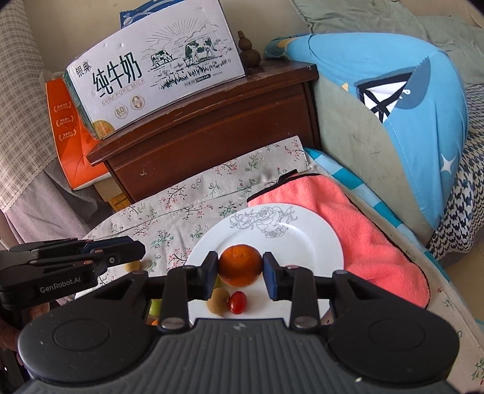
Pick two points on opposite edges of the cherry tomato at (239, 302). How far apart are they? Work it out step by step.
Real size: about 2.0 cm
Edge pixels: (228, 302), (247, 302)
Size in pixels = 247 - 228 = 19 px
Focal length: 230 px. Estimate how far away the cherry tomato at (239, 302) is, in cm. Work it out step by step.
Distance from the camera = focal length * real size / size in pixels = 230 * 2.0 / 19 = 24.2 cm
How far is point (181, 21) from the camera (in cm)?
31.4
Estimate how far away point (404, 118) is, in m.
0.189
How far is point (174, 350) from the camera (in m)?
0.045
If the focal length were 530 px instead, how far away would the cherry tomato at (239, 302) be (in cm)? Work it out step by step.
Distance from the camera = focal length * real size / size in pixels = 530 * 2.0 / 19 = 55.8 cm
